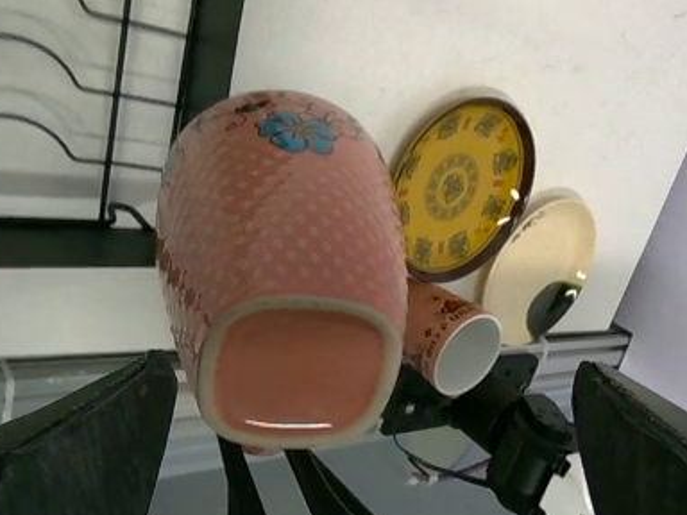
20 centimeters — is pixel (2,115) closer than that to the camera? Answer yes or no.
No
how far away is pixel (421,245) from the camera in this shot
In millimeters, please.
That's 554 millimeters.
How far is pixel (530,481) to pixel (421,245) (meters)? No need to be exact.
0.21 meters
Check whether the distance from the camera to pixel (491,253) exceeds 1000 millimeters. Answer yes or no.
No
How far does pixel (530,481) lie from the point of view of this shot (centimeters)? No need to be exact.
Depth: 55 centimeters.
